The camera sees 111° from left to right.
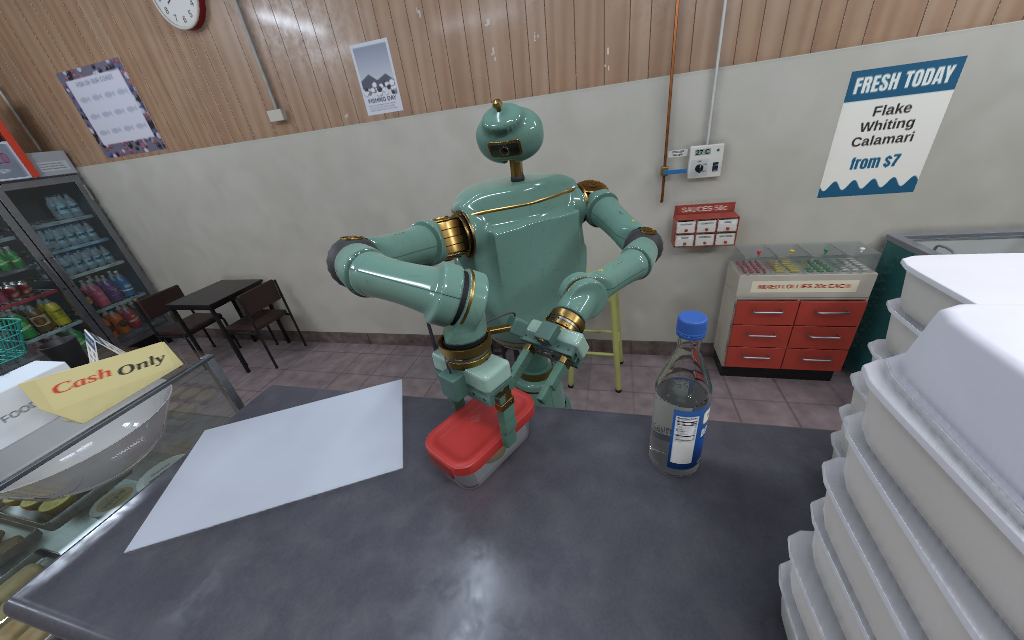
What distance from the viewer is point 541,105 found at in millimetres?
2075

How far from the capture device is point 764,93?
1.814 meters

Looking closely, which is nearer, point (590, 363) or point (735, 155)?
point (735, 155)

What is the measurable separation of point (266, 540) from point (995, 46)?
303.8 centimetres

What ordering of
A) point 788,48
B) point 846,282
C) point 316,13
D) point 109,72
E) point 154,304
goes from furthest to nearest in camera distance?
point 154,304
point 109,72
point 316,13
point 846,282
point 788,48

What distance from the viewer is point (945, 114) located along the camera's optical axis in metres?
1.695

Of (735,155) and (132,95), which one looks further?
(132,95)

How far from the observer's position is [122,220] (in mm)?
3357

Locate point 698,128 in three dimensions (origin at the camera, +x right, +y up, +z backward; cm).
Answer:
(101.4, 104.1, -195.1)

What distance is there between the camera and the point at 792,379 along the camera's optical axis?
230.9 cm

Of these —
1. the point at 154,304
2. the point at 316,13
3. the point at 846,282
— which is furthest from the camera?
the point at 154,304

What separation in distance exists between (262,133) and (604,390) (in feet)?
9.973

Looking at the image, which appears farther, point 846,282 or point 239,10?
point 239,10

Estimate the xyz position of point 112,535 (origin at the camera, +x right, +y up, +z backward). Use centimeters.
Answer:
(-58.1, -31.3, -52.2)

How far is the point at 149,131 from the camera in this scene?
2.808 m

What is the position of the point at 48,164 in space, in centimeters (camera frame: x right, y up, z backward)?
(-388.4, 130.3, -300.7)

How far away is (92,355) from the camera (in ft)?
2.182

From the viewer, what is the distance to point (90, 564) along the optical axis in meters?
0.487

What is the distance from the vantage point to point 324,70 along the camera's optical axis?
2.273m

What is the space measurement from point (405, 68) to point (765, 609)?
2.697 meters

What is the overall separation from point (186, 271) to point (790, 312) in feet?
16.385

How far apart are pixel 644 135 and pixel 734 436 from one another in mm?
1965

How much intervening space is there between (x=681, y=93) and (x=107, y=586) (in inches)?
99.64
